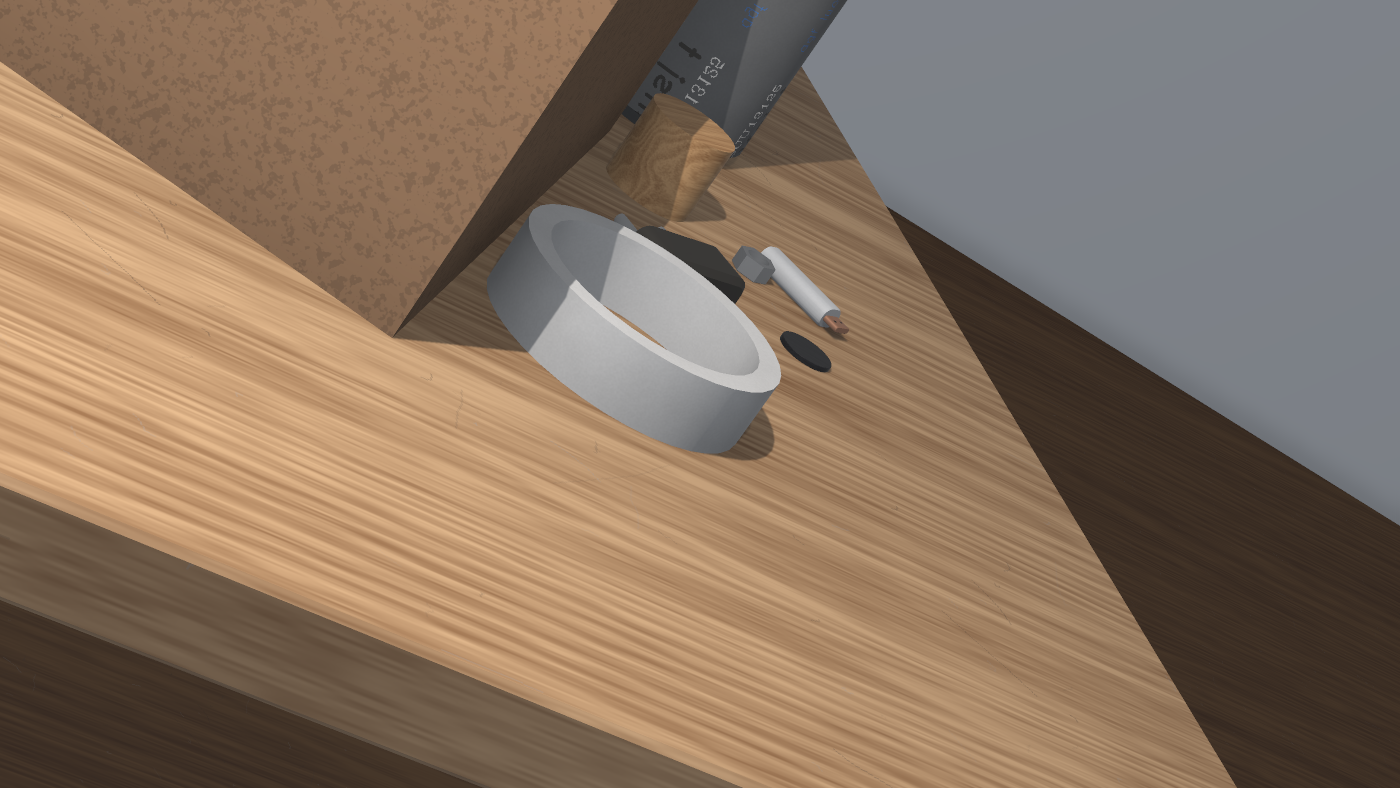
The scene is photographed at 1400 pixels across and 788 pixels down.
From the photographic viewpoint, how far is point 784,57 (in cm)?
121.0

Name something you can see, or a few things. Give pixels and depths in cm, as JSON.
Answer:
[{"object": "nut", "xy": [753, 265], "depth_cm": 114.1}, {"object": "coin", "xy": [805, 351], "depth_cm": 110.7}]

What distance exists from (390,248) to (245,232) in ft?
0.138

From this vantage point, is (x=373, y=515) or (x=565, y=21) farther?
(x=565, y=21)

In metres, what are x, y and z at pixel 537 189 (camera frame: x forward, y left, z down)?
(1.049, 0.053, -0.066)

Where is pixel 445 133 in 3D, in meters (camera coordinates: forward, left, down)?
(0.888, 0.070, -0.071)

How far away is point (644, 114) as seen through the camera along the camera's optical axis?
1.143 metres

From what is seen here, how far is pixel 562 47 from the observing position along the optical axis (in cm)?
87.6

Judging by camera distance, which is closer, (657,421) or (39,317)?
(39,317)

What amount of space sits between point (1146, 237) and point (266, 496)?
136.36 inches

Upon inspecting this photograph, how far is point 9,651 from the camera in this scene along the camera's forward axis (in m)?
2.036

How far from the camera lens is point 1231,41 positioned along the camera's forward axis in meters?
4.066

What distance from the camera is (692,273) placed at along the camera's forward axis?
103.0 cm

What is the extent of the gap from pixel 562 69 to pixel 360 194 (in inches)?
2.70

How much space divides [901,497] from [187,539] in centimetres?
35.9

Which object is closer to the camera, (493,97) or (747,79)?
(493,97)

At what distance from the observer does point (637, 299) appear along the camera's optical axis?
3.384 feet

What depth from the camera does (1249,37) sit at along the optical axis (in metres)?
4.065
